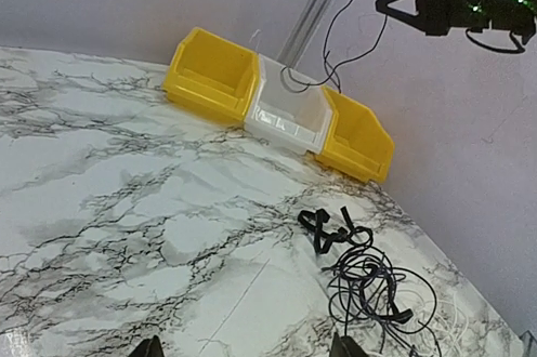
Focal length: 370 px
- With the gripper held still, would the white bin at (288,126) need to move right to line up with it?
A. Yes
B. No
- B. No
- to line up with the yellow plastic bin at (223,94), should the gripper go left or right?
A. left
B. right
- A. left
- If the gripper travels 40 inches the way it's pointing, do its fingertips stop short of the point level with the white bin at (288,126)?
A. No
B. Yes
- A. No
